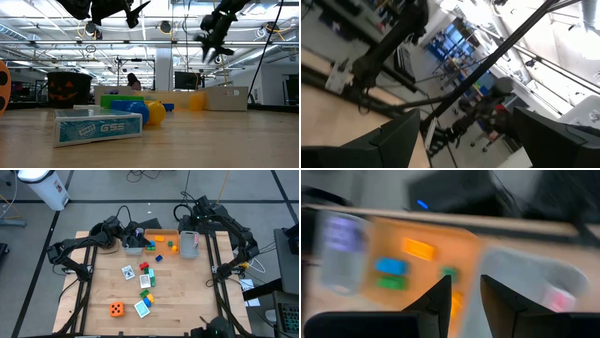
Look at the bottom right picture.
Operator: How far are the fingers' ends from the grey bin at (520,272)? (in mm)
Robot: 205
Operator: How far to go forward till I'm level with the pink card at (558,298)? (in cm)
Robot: 11.5
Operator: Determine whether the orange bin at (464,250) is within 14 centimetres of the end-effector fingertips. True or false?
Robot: false
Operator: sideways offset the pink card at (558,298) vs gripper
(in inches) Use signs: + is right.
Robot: 6.7
